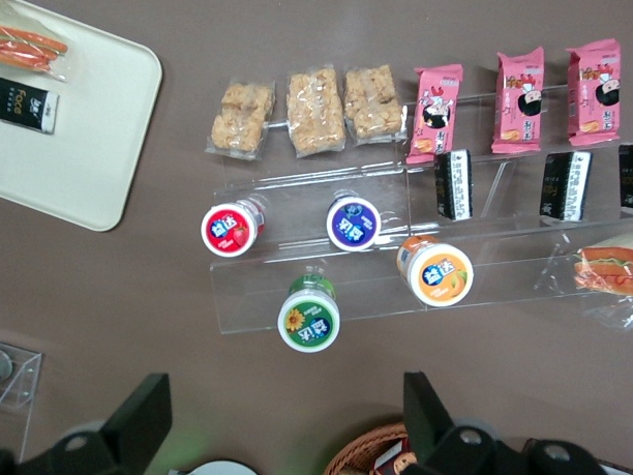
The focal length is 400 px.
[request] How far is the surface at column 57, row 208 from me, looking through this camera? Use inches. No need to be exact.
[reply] 23 in
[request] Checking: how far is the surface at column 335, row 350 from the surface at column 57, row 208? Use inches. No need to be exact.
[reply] 18 in
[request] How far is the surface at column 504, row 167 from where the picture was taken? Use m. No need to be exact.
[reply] 0.55 m
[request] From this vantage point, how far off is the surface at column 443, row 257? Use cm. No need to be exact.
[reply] 34 cm
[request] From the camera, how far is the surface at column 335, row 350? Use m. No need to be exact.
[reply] 0.60 m
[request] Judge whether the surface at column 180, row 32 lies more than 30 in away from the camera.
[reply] no
